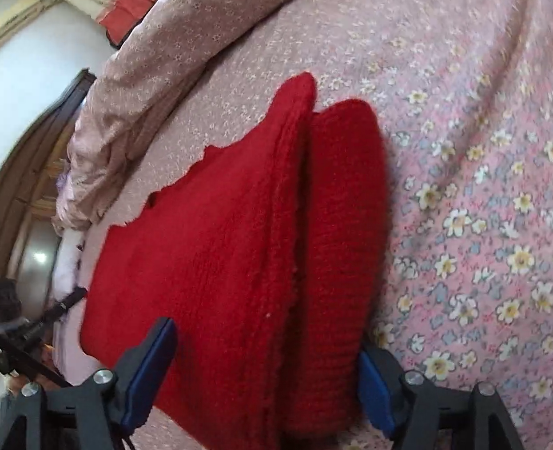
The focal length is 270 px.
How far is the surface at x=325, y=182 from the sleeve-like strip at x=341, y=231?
about 0.02 m
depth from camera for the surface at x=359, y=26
about 0.18 m
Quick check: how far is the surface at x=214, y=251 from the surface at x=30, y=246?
about 1.54 m
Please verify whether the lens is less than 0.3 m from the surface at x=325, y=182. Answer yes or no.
yes
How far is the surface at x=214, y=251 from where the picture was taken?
about 0.12 m
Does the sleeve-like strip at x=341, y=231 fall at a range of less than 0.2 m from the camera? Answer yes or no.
yes
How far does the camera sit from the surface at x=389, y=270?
about 0.11 m
